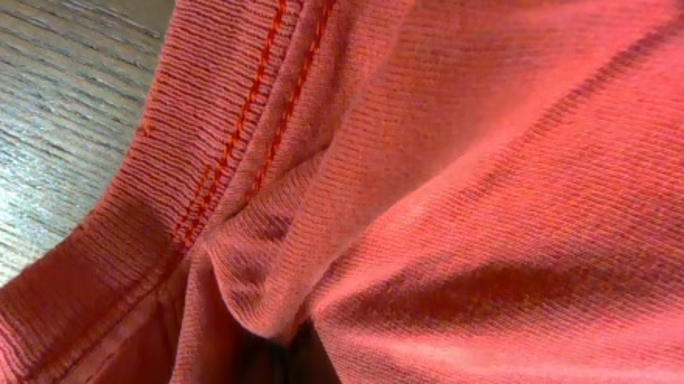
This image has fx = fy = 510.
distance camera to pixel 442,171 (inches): 3
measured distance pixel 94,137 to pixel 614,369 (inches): 4
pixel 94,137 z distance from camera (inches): 3
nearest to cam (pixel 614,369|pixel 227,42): pixel 227,42
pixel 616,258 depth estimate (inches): 3
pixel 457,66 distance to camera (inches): 3
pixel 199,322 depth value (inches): 4
